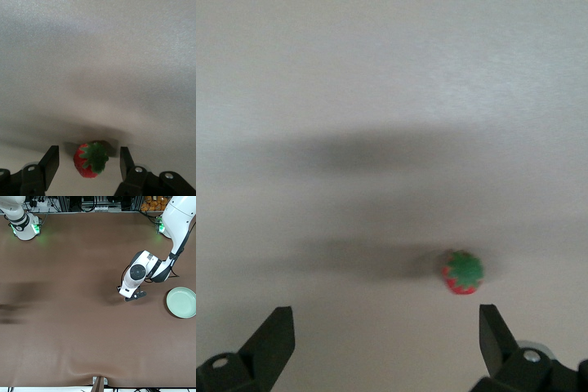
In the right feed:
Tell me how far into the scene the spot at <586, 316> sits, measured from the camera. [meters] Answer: about 0.258 m
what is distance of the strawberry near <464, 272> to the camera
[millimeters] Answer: about 250 mm
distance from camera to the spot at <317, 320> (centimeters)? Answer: about 29.3 cm
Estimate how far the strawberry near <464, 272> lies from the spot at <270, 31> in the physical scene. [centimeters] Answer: about 23.2 cm
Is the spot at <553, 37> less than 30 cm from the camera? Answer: yes
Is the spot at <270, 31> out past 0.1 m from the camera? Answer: yes
